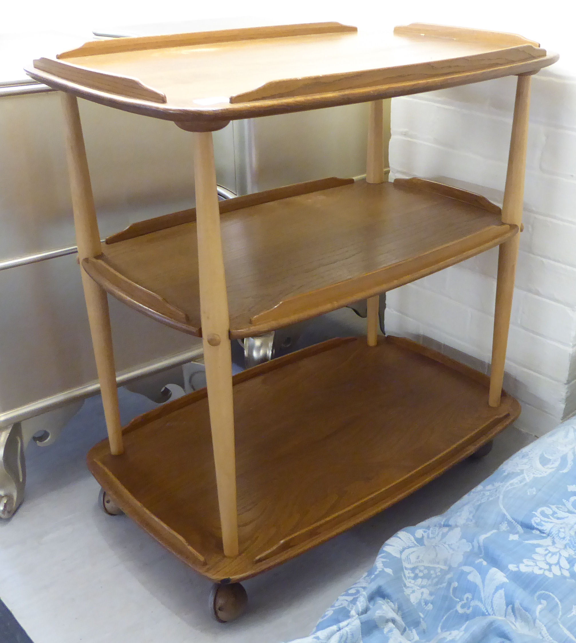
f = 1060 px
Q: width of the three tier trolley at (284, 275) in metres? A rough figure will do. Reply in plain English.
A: The span of the three tier trolley at (284, 275) from edge to edge is 0.6m.
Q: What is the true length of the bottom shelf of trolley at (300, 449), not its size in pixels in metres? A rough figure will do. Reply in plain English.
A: Tip to tip, the bottom shelf of trolley at (300, 449) measures about 0.6m.
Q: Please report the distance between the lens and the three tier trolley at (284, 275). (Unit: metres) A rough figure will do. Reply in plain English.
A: From where the picture was taken, the three tier trolley at (284, 275) is about 1.4m away.
